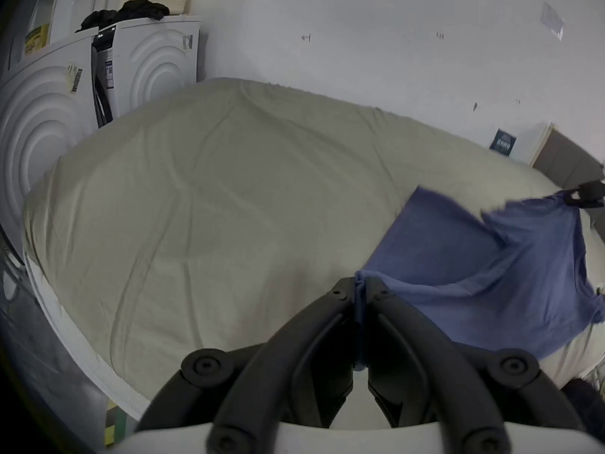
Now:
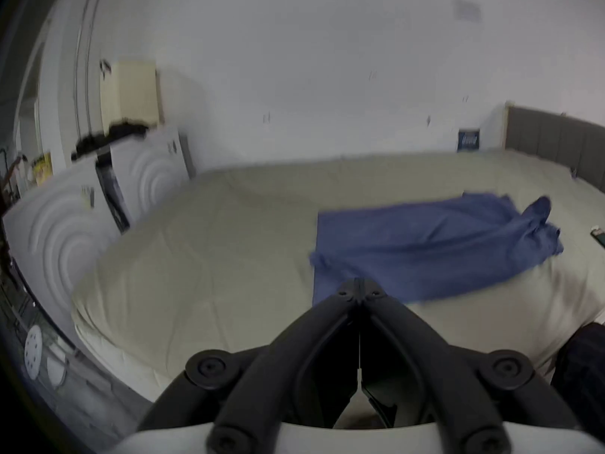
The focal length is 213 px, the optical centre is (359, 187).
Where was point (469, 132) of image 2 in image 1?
[506, 136]
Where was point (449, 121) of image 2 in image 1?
[493, 117]
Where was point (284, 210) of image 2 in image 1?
[310, 147]
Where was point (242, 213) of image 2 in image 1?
[254, 134]
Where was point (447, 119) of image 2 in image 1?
[491, 114]
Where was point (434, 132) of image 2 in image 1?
[475, 121]
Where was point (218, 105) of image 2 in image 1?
[256, 10]
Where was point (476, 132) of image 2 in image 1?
[512, 139]
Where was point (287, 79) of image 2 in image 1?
[344, 5]
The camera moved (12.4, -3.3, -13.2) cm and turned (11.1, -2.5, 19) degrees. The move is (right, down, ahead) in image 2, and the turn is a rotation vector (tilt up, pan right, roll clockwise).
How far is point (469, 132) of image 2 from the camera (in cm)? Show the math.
Same point in image 1: (506, 136)
Lens distortion: too large to triangulate
Depth ≈ 129.9 cm
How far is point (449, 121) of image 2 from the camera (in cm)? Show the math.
Same point in image 1: (493, 117)
Lens distortion: too large to triangulate
Depth ≈ 125.8 cm
